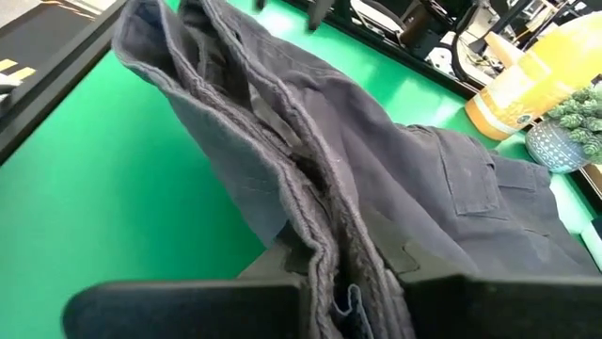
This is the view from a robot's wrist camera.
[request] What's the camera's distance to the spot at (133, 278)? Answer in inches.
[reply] ~6.1 in
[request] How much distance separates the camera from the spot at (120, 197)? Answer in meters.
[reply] ~0.177 m
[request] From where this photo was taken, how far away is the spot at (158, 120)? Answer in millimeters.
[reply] ~220 mm
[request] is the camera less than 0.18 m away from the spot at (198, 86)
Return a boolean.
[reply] True
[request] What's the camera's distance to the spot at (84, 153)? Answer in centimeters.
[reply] ~18.2 cm
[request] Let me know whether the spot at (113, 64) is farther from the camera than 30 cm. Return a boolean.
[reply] False
